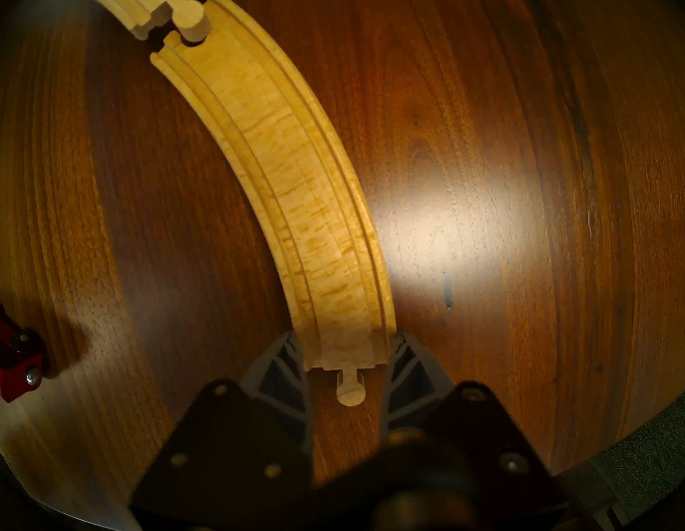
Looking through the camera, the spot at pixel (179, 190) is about 0.114 m away.
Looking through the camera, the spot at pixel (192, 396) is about 0.128 m away.
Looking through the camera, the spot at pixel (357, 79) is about 0.108 m away.
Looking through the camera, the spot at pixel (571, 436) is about 0.132 m away.
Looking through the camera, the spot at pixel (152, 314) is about 0.122 m away.
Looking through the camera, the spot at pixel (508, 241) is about 0.117 m away.
